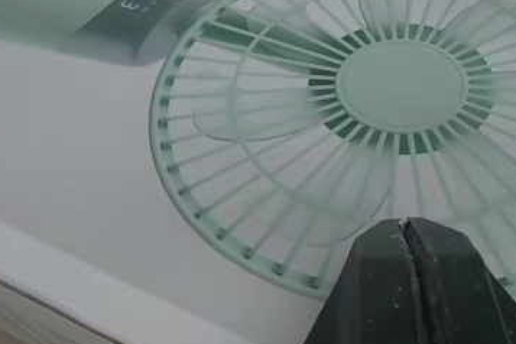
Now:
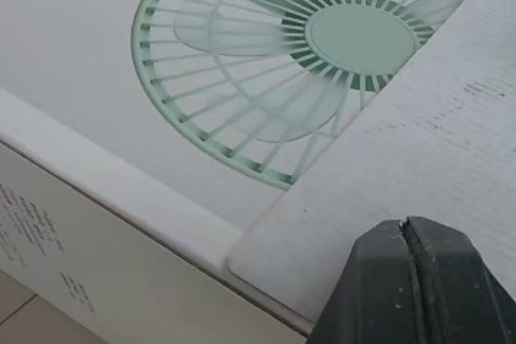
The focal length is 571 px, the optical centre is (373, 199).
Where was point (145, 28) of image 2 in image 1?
[162, 124]
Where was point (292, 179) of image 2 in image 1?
hidden
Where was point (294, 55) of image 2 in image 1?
[329, 124]
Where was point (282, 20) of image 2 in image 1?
[309, 81]
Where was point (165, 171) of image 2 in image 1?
[213, 308]
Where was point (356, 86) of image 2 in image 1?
[405, 150]
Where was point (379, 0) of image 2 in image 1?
[412, 29]
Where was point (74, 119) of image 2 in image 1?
[107, 260]
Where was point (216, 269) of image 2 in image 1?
out of view
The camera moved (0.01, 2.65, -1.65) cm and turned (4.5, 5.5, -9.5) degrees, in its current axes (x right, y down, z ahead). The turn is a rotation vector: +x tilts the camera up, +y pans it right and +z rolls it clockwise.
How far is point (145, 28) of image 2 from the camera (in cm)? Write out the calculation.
In image 1: (162, 124)
Lens distortion: small
Without the rotation = (162, 124) rotated by (-4.5, -5.5, 9.5) degrees = (112, 128)
Parallax in y = 128 − 28 = 100 px
Pixels from centre = 128 − 199 = -71 px
Depth = (focal length × move down − pixels from centre × move ahead) ÷ parallax = (571 × 2.65 − (-71) × (-1.65)) ÷ 100 = (1513.15 − 117.15) ÷ 100 = 1396 ÷ 100 = 14.0 cm
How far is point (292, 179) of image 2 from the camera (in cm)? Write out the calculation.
In image 1: hidden, so can't triangulate
Depth ≈ 11.5 cm
